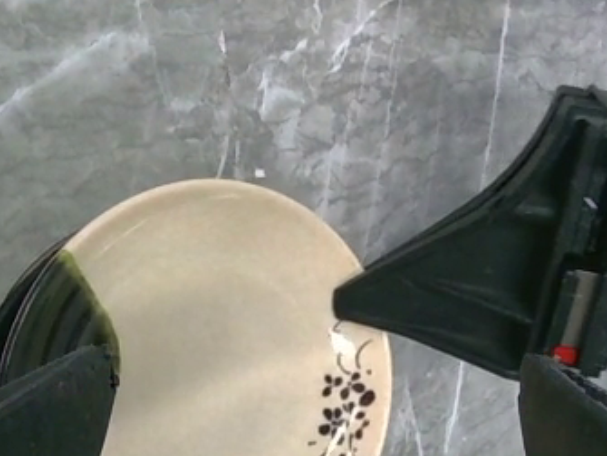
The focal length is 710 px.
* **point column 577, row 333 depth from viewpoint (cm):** 23.2
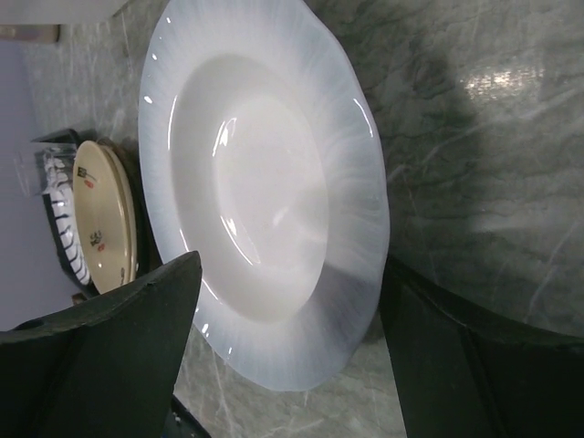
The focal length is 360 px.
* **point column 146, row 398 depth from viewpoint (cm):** 9.9
